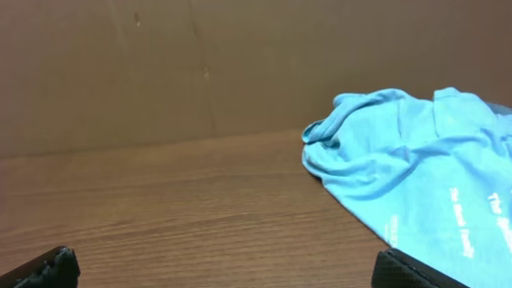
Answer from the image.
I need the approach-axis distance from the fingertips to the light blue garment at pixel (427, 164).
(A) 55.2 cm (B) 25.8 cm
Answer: (B) 25.8 cm
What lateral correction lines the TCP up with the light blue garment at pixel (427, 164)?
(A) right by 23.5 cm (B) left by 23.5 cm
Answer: (A) right by 23.5 cm
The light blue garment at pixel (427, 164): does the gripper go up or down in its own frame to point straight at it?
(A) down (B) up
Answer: (A) down
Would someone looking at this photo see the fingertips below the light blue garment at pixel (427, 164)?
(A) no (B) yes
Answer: (B) yes
